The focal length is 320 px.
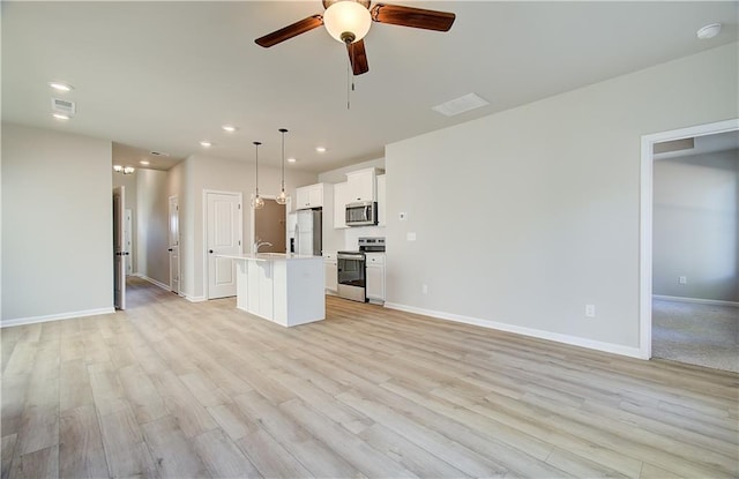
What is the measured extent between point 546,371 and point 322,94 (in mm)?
3521

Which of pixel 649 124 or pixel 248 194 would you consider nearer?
pixel 649 124

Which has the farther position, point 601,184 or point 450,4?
point 601,184

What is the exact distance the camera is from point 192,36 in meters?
2.52

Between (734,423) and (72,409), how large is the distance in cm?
435

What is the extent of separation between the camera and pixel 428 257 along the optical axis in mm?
4902

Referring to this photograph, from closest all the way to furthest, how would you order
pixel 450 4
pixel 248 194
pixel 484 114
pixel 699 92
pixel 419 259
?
pixel 450 4 → pixel 699 92 → pixel 484 114 → pixel 419 259 → pixel 248 194

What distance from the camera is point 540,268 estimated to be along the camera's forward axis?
3.76 m

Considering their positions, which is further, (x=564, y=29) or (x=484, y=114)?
(x=484, y=114)

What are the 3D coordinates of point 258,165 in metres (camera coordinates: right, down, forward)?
(-2.40, -1.59, 6.90)

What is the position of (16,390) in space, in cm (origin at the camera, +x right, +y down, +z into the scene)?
(-272, 117, 247)

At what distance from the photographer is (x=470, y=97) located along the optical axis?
365 cm

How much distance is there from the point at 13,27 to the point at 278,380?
3354 millimetres

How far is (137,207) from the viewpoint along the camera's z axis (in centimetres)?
1060

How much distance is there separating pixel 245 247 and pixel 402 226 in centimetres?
352

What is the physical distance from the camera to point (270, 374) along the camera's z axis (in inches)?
109

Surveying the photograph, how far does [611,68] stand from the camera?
3.05 meters

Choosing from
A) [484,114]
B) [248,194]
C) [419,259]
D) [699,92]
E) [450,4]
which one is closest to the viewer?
[450,4]

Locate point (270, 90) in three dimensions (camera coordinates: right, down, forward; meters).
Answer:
(-1.06, -1.60, 3.44)

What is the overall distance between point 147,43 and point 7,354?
3394mm

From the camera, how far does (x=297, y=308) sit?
4.33 meters

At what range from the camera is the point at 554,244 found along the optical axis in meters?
3.65

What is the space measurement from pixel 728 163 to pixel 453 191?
5.25 metres
